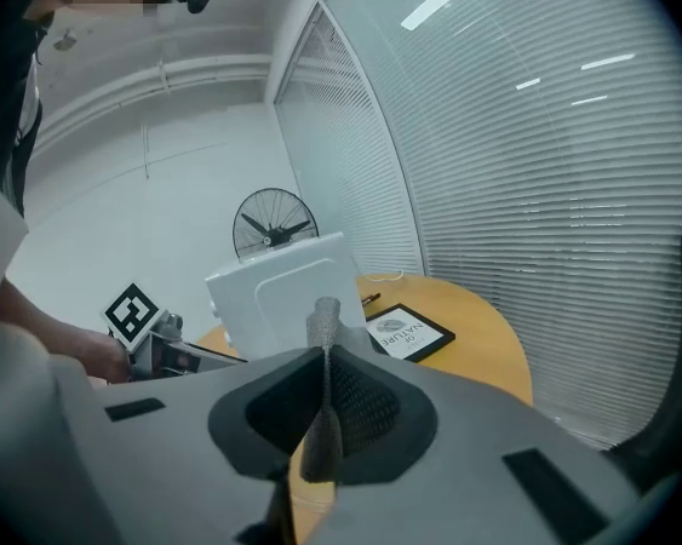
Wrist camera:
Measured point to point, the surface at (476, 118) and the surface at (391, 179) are 41.4 centimetres apart.
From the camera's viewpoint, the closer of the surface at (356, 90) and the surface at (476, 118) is the surface at (476, 118).
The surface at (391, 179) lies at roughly 73.5 centimetres from the camera.
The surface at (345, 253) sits 40.6 centimetres from the camera.
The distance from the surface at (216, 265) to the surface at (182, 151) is 114.6 centimetres.
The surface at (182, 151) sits 112.0 centimetres from the camera.
